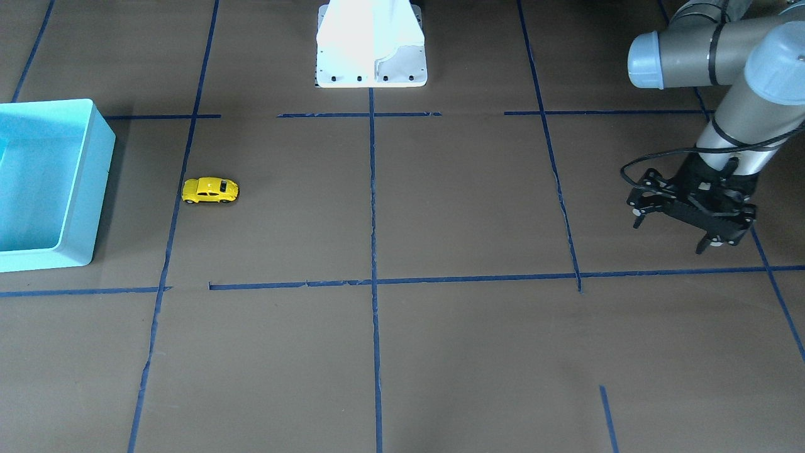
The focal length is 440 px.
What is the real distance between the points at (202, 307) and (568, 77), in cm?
96.8
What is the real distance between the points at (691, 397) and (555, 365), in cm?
24.4
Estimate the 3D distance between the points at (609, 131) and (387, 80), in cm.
52.9
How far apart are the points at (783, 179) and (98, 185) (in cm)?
145.1
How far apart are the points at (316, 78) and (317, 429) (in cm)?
75.1
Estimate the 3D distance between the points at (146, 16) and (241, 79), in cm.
32.5
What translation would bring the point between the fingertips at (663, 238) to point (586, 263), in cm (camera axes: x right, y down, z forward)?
-3.4, 5.5, 20.3
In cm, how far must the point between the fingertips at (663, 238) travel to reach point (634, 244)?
22.8
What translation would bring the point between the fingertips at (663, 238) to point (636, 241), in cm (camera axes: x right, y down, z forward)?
7.5, 1.1, 21.9
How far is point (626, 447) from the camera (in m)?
0.733
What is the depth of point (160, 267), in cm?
82.4
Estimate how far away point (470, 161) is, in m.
0.959
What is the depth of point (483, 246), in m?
0.877
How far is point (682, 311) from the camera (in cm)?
83.9
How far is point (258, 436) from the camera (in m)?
0.720
